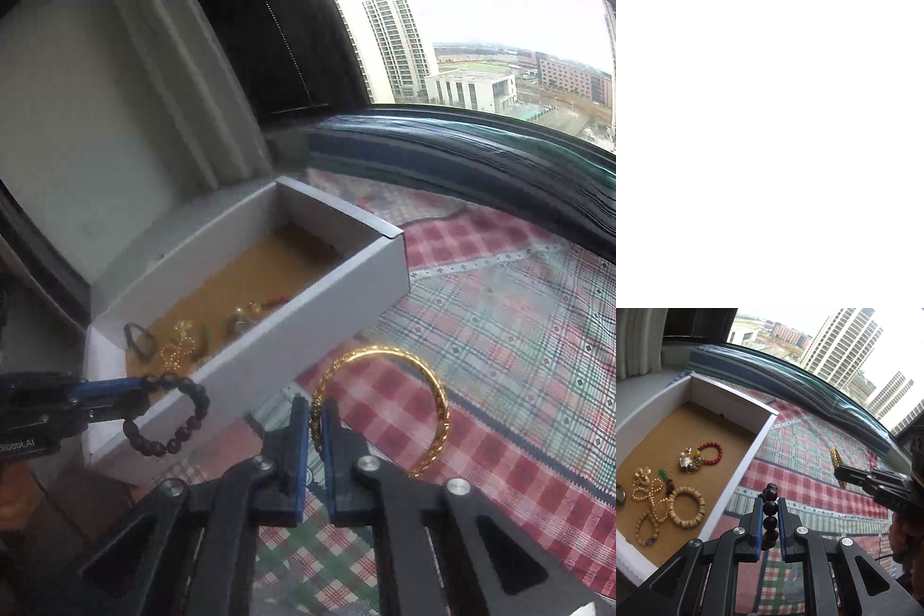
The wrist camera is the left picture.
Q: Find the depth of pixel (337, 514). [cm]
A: roughly 6.0 centimeters
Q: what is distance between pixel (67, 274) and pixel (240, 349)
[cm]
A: roughly 97.8 centimeters
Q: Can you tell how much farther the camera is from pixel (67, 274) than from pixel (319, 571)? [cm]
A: roughly 59.6 centimeters
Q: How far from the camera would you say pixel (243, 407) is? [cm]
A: roughly 33.5 centimeters
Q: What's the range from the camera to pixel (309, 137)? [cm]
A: roughly 67.3 centimeters
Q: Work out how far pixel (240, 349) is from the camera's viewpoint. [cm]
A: roughly 28.1 centimeters
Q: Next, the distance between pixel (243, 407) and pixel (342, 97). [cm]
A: roughly 76.4 centimeters
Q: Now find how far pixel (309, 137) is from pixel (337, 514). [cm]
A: roughly 79.3 centimeters
